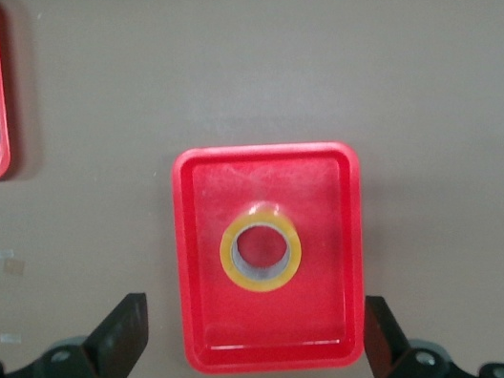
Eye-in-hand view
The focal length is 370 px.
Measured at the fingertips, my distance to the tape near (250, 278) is 36.0 cm.
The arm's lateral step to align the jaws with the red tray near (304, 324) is 4.5 cm right.
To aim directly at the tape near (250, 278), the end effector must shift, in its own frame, down.
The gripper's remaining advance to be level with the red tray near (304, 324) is 37.6 cm.
